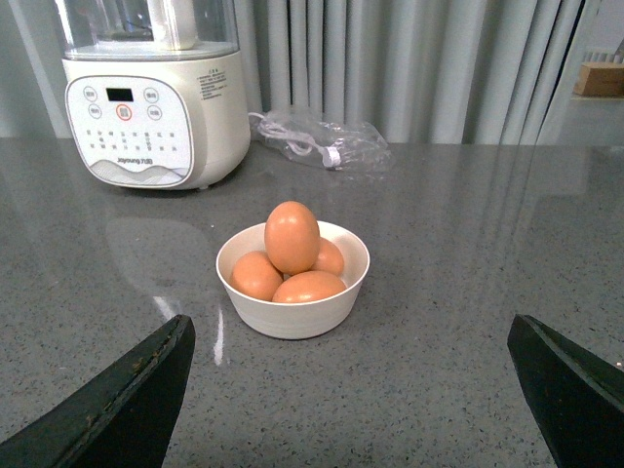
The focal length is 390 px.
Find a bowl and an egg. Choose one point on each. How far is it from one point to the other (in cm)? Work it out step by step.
Bowl: pixel (308, 319), depth ≈ 26.9 cm
Egg: pixel (291, 229), depth ≈ 28.5 cm
Offset in the image plane ≈ 6.4 cm
Depth offset = 28.5 - 26.9 = 1.6 cm
Distance = √(offset in the image plane² + depth offset²) = √(6.4² + 1.6²) = 6.6 cm
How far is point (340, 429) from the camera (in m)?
0.228
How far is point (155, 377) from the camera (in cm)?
8.0
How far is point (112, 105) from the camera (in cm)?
43.6
